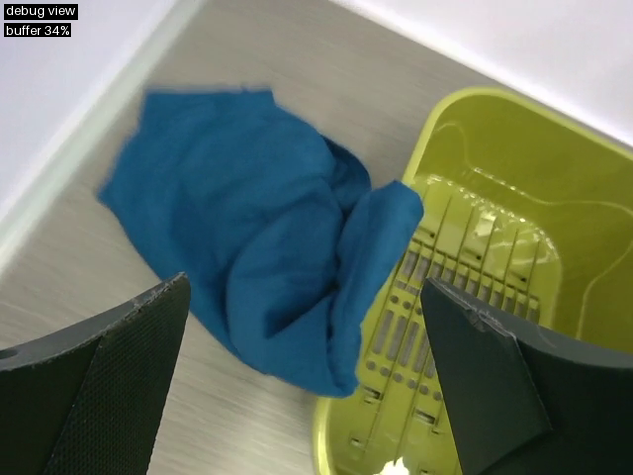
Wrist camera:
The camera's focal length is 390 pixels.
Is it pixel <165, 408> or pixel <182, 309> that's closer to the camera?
pixel <182, 309>
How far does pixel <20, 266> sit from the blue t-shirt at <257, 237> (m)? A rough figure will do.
0.24
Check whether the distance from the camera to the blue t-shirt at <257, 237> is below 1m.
yes
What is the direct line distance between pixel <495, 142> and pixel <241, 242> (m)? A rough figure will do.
0.29
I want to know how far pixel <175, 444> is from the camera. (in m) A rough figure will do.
0.37
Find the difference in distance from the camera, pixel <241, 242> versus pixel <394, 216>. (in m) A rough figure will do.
0.12
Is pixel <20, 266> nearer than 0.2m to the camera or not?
no
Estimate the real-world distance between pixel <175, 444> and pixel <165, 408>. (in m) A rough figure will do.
0.04
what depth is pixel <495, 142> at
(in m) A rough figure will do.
0.41
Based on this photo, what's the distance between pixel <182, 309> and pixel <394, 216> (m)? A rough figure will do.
0.19
